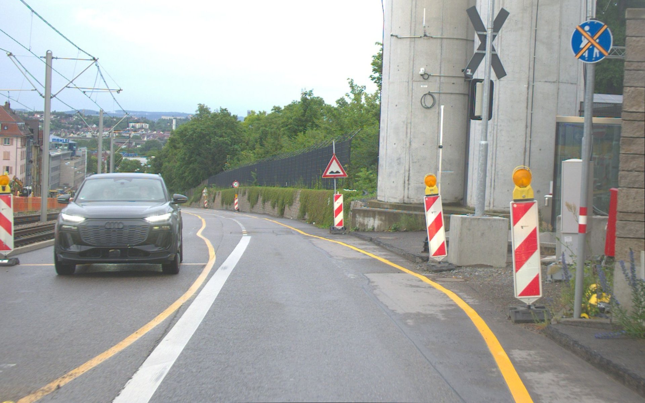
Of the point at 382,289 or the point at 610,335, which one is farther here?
the point at 382,289

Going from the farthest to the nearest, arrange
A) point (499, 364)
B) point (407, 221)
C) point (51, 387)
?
1. point (407, 221)
2. point (499, 364)
3. point (51, 387)

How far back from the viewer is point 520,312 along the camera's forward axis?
492 inches

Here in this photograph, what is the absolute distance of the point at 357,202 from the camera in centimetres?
4105

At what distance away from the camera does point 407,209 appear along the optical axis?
3464cm

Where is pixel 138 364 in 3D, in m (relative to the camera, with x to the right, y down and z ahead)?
(-1.50, 1.38, 9.54)

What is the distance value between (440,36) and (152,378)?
90.8 feet

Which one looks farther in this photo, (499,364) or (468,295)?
(468,295)

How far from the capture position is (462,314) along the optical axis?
13151 mm

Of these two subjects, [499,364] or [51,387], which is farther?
[499,364]

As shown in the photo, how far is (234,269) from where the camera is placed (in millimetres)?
19549

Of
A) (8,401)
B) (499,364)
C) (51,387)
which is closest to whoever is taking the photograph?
(8,401)

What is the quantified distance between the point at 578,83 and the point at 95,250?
18833mm

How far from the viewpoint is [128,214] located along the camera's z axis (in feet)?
59.3

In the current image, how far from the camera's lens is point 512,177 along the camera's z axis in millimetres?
32851

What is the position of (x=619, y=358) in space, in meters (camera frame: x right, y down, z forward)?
(2.41, 1.29, 9.29)

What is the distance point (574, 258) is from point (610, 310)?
17.8ft

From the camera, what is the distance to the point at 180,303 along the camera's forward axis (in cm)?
1393

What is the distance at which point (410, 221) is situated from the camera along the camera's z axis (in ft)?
114

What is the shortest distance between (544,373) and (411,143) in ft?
88.0

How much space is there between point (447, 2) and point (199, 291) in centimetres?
2176

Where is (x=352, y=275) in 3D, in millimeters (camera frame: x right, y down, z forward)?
(514, 1240, 18410)

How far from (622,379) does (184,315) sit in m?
5.62
